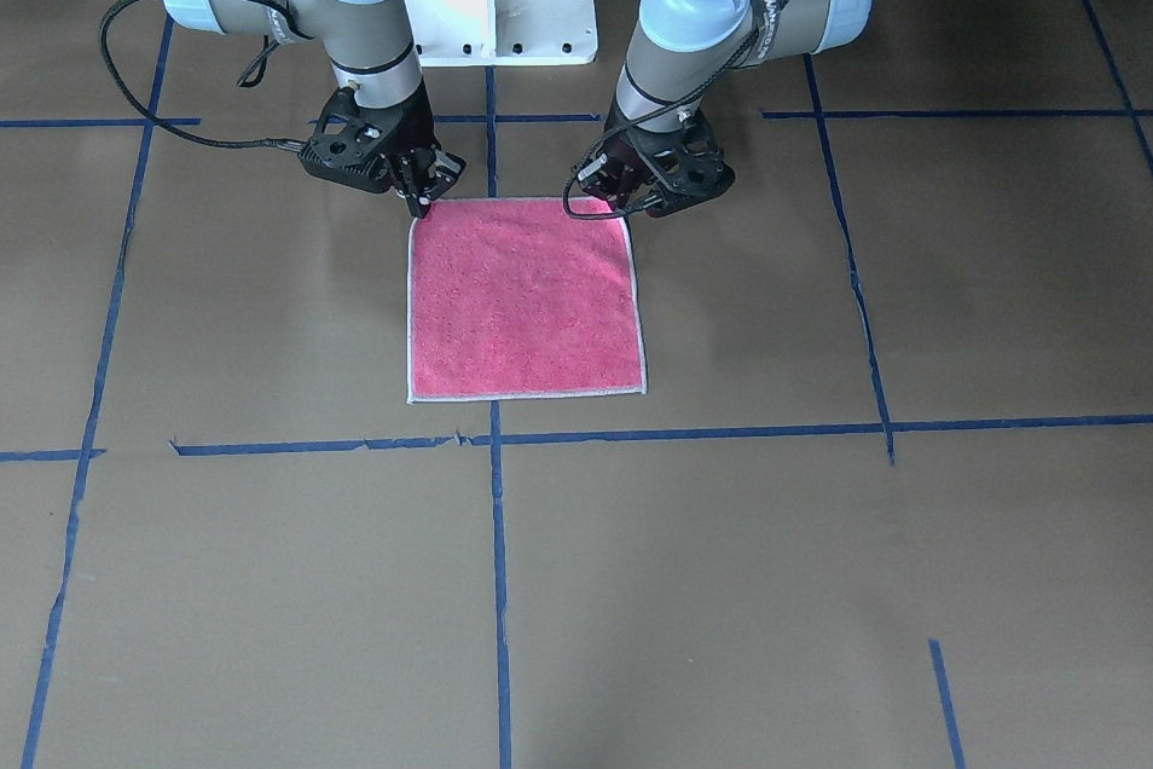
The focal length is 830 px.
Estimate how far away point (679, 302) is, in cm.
90.9
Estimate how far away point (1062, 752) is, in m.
0.740
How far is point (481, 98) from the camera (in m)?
1.008
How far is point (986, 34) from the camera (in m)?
1.081
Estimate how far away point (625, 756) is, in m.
0.723
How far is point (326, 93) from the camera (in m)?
1.006
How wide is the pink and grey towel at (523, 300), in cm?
24.8
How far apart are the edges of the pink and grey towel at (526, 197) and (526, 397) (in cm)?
23.6
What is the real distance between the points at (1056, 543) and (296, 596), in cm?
72.8
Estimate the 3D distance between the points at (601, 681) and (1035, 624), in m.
0.412
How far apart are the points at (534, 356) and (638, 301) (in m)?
0.129
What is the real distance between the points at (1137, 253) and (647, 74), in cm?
66.6
